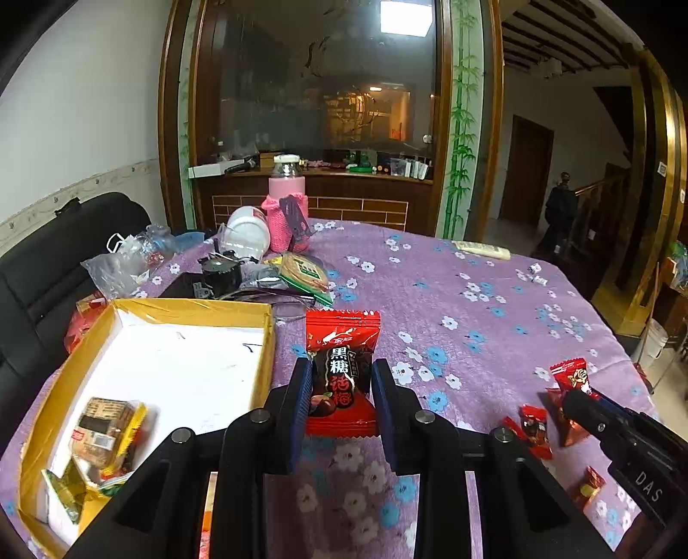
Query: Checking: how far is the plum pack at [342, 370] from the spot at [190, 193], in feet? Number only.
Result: 5.5
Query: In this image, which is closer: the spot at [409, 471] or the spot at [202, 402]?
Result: spot at [409, 471]
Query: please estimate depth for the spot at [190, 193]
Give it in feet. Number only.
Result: 4.4
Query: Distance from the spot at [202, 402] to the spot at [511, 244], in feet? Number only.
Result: 12.3
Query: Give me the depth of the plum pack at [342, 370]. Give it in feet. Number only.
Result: 0.4
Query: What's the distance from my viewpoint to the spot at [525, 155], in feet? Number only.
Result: 10.7
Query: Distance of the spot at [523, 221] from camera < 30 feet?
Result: Yes.
